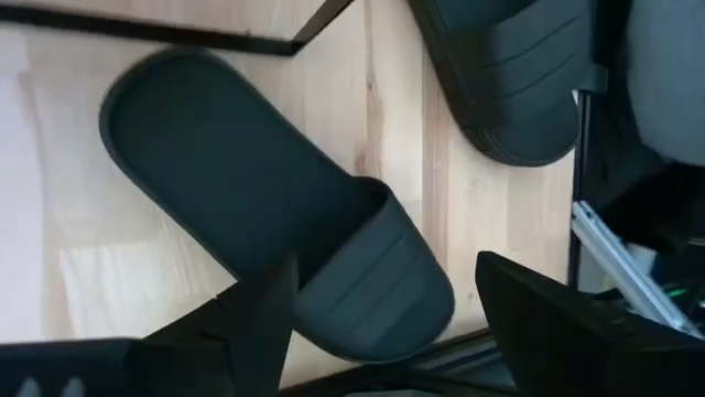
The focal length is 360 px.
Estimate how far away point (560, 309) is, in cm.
6.9
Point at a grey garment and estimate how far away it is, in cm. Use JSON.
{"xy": [666, 21], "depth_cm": 54.4}
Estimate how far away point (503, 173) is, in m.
0.32
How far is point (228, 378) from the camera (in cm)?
6.0
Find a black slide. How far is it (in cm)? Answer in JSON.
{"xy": [204, 145], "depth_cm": 19.8}
